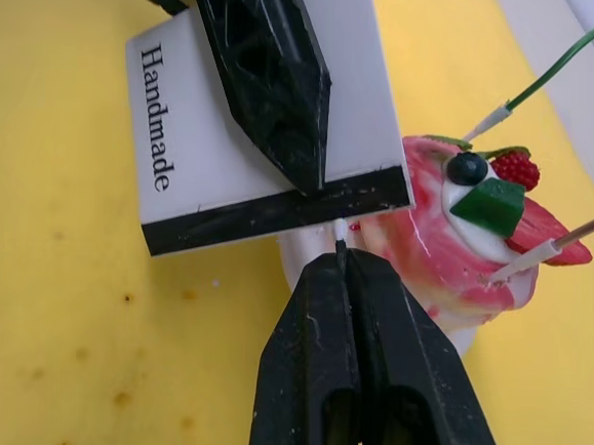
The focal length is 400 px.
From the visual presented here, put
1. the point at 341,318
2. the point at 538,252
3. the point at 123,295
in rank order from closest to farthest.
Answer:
the point at 341,318 → the point at 538,252 → the point at 123,295

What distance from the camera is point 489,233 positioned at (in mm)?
141

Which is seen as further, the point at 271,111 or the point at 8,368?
the point at 8,368

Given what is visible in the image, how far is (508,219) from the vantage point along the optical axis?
137 millimetres

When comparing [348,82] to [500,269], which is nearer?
[348,82]

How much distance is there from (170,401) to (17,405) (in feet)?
0.154

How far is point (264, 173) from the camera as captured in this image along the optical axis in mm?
112

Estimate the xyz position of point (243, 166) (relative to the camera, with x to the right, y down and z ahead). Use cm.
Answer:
(-1.5, -1.6, 11.4)

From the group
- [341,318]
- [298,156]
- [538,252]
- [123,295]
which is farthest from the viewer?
[123,295]

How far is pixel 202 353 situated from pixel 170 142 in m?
0.084

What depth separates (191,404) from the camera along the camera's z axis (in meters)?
0.150

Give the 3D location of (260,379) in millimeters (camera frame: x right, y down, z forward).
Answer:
(-6, 24, 62)

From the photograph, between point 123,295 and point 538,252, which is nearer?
point 538,252

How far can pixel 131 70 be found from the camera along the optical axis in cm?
13.2

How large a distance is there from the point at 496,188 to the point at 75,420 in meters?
0.163

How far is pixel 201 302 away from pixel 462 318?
0.340ft

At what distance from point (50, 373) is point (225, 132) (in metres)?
0.100

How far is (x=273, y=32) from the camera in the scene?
101 mm

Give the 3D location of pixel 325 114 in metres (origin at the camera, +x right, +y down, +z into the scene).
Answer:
(0.007, -0.027, 0.102)

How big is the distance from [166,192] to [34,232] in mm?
68

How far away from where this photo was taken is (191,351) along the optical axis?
158mm

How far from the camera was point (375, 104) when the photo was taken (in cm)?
10.2

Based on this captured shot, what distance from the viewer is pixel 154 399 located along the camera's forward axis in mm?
145
